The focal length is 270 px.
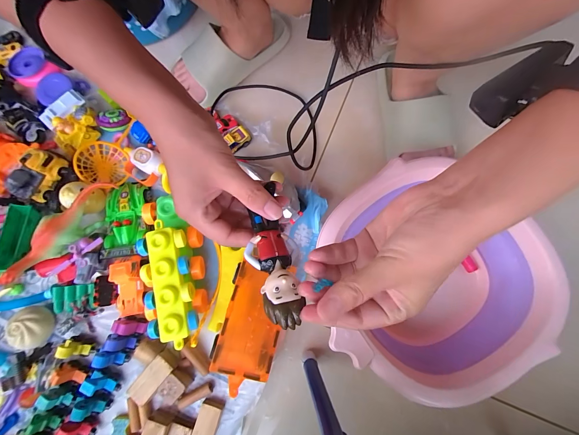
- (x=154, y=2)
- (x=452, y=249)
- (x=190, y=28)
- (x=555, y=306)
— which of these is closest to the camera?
(x=452, y=249)

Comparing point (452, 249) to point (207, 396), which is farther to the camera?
point (207, 396)

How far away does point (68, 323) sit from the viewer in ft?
1.279

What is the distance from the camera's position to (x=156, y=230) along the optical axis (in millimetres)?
378

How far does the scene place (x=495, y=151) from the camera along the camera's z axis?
18.3 cm

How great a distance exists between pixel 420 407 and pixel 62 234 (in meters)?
0.551

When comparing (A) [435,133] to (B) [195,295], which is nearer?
(B) [195,295]

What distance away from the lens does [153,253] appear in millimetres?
371

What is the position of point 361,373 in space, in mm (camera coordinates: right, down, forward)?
(103, 225, 395)

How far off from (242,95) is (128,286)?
0.357m

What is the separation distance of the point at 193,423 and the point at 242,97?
50.3 cm

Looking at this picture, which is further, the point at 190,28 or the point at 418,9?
the point at 190,28

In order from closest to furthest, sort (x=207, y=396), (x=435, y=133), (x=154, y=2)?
(x=154, y=2) → (x=207, y=396) → (x=435, y=133)

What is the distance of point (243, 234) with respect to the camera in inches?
8.97

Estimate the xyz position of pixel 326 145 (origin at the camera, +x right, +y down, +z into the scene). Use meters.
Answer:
(0.063, -0.124, 0.472)

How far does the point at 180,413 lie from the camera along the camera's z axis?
0.375m

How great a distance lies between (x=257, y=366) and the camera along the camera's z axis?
0.351m

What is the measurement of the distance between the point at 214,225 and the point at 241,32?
332 millimetres

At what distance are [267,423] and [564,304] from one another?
397 mm

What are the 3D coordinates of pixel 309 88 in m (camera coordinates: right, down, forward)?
(0.037, -0.243, 0.516)

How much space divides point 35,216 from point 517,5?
1.955 ft

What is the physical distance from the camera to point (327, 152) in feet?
1.541

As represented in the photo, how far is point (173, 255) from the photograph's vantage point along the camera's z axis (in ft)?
1.221
